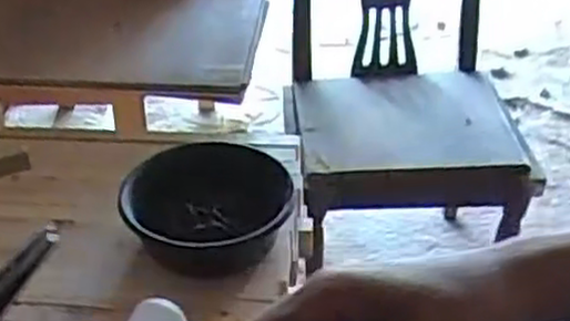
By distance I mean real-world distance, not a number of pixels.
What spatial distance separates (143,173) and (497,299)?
2.906 ft

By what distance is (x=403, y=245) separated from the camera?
237.6cm

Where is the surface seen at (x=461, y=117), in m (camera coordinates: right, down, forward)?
(0.385, -0.092, 1.869)

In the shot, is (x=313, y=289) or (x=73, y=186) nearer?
(x=313, y=289)

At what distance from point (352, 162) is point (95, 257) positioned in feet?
2.339

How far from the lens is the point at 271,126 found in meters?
2.940

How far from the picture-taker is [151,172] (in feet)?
3.907

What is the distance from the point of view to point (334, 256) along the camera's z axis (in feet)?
7.480

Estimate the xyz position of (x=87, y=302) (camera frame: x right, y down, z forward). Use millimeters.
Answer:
(-271, 195, 1109)

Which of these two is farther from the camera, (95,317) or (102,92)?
(102,92)

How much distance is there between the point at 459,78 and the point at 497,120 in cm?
18.1

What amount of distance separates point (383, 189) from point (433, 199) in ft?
0.407

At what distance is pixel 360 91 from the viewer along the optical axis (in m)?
1.994

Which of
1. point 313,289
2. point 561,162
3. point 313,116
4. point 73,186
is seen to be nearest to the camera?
point 313,289

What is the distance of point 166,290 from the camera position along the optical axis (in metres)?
1.105

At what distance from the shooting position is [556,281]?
1.175 feet

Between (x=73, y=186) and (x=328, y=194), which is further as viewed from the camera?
(x=328, y=194)

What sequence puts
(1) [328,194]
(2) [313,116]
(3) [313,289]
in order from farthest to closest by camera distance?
(2) [313,116] > (1) [328,194] > (3) [313,289]

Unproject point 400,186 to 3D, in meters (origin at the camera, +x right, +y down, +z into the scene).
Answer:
(0.247, 0.057, 1.816)

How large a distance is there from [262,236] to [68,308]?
284 millimetres

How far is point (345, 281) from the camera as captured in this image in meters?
0.348

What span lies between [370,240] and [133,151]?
3.507 feet

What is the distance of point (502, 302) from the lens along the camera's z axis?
1.142 feet
